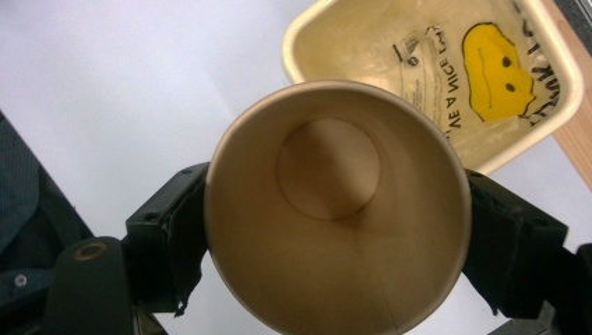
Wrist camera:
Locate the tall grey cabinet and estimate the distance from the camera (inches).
no tall grey cabinet in this image
How far into the scene is the spot at <27, 20>, counting from the camera? Use inches.
13.6 inches
Determine the distance from the paper cup at pixel <335, 210> to the spot at <278, 232>. Use inches.
1.8 inches
What distance is there between the spot at <242, 49> and the spot at <20, 203>? Use inches.
13.3 inches
